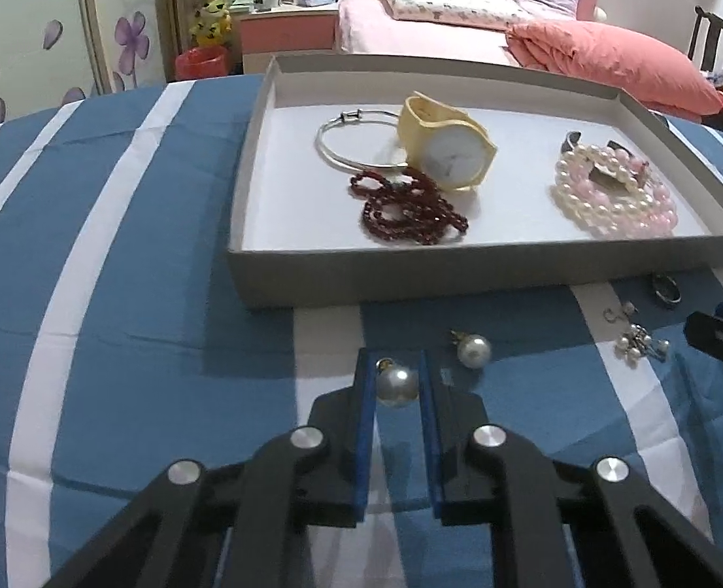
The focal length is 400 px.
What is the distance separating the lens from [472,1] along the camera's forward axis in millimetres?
1356

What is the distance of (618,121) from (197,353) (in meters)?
0.380

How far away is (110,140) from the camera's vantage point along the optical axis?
0.793ft

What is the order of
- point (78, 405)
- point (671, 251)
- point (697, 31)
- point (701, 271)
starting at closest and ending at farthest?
point (78, 405)
point (671, 251)
point (701, 271)
point (697, 31)

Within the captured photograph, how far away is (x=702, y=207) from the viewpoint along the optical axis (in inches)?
8.54

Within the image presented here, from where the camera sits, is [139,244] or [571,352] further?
[139,244]

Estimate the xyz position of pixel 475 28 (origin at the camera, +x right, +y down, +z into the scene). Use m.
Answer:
(0.456, -1.098, 1.355)

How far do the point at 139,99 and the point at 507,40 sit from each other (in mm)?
1429

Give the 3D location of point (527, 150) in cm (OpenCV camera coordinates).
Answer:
(11.3, -9.8, 24.6)

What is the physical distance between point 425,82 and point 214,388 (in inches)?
10.13

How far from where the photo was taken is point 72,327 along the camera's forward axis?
14.9 cm

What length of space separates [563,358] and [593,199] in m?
0.111

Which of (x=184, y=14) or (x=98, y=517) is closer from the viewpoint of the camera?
(x=98, y=517)

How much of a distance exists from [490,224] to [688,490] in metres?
0.163

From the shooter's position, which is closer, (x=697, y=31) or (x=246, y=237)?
(x=246, y=237)

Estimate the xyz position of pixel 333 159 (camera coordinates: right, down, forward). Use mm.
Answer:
(-17, -77, 223)

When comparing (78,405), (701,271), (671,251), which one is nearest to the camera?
(78,405)

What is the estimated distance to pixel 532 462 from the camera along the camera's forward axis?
2.61 inches

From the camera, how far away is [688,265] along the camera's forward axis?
176mm

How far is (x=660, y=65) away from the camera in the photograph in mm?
831

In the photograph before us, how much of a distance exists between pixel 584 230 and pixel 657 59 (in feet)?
4.022

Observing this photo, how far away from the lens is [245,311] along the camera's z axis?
160 millimetres

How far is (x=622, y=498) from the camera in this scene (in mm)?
52
